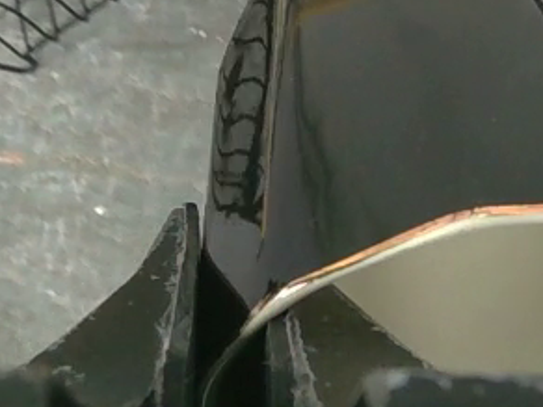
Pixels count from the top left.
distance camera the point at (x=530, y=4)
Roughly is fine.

Close to 5 in.

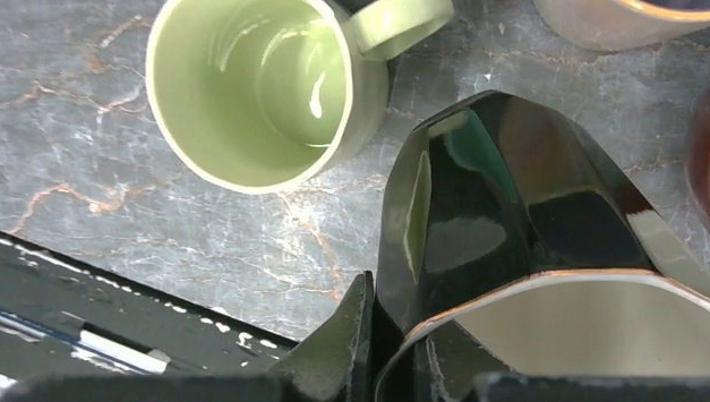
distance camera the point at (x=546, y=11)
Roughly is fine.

Close to 9 in.

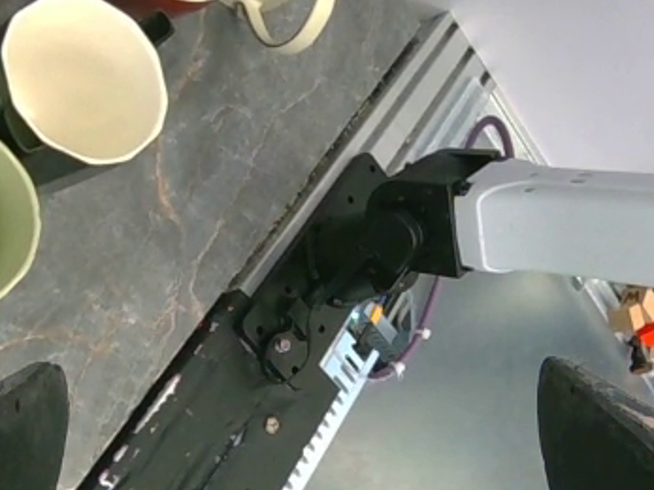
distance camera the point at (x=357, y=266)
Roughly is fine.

Close to 22 in.

